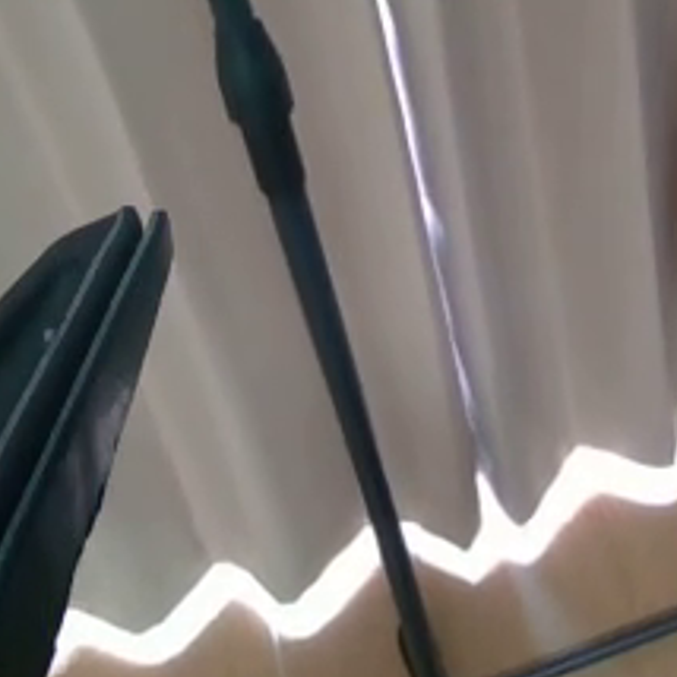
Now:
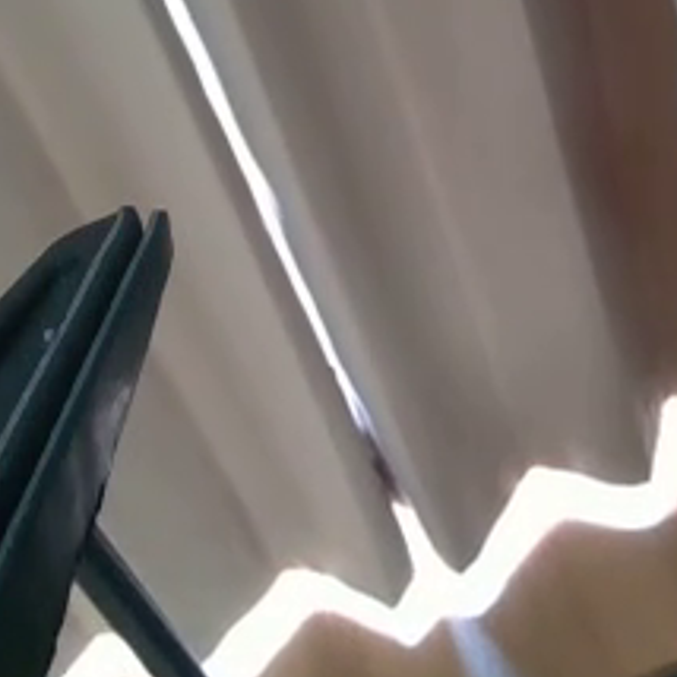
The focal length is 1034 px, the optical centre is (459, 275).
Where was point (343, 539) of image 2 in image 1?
[437, 499]
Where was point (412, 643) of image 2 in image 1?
[476, 581]
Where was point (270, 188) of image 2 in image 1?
[441, 223]
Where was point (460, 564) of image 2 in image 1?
[521, 520]
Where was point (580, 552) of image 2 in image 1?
[614, 516]
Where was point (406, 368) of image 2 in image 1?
[512, 361]
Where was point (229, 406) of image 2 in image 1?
[378, 382]
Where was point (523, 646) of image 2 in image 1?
[570, 587]
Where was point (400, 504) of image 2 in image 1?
[484, 469]
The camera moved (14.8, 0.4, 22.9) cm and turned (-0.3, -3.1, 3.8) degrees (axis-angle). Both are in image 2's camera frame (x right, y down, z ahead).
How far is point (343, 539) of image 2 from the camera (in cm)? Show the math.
Same point in image 1: (437, 499)
Lens distortion: small
Corrected for the turn = (437, 499) rotated by (0.3, 3.1, -3.8) degrees = (508, 493)
Parallax in x = 508 − 343 = 165 px
Pixels from centre = 508 − 459 = 49 px
Depth = (focal length × move right − pixels from centre × move ahead) / parallax = (1034 × 14.8 − 49 × 22.9) / 165 = (15303.2 − 1122.1) / 165 = 14181.1 / 165 = 85.9 cm
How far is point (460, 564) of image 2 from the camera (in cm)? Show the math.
Same point in image 1: (521, 520)
Lens distortion: small
Corrected for the turn = (521, 520) rotated by (0.3, 3.1, -3.8) degrees = (593, 509)
Parallax in x = 593 − 460 = 133 px
Pixels from centre = 593 − 459 = 134 px
Depth = (focal length × move right − pixels from centre × move ahead) / parallax = (1034 × 14.8 − 134 × 22.9) / 133 = (15303.2 − 3068.6) / 133 = 12234.6 / 133 = 92.0 cm
